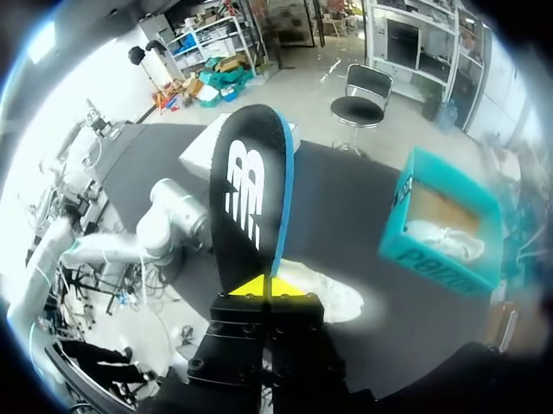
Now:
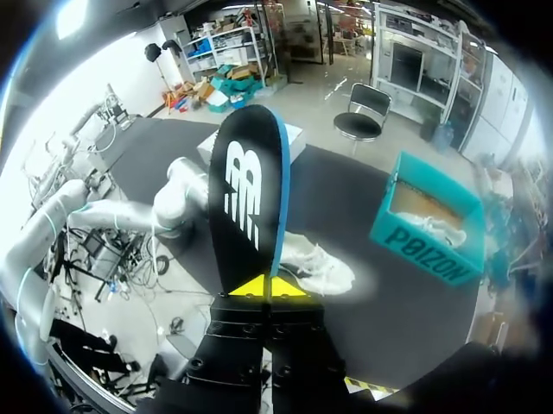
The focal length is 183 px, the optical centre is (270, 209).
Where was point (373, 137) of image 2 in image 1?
[376, 123]
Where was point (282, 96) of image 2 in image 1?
[275, 83]
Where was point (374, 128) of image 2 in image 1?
[376, 112]
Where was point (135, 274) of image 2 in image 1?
[142, 285]
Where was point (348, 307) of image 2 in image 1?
[354, 332]
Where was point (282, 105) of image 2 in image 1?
[276, 94]
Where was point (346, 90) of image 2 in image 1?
[342, 72]
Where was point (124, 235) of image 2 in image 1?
hidden
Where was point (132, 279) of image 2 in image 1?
[139, 289]
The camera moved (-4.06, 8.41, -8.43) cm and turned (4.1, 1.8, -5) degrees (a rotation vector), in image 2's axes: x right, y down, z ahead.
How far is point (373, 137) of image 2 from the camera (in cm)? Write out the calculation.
Same point in image 1: (376, 123)
Lens distortion: too large to triangulate
Depth: about 105.1 cm
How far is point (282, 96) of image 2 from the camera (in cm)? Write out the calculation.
Same point in image 1: (275, 83)
Lens distortion: too large to triangulate
Depth: about 275.1 cm
